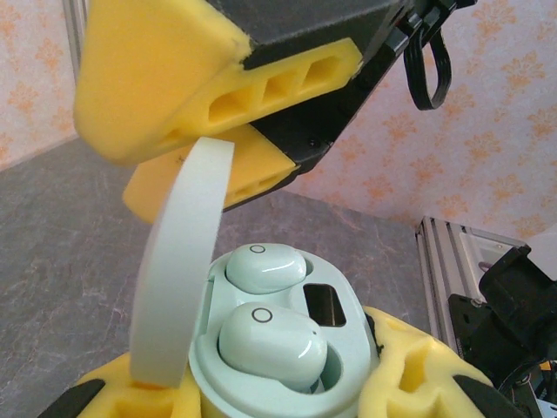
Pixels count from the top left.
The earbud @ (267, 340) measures 0.013 m across.
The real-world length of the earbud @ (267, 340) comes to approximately 0.020 m.
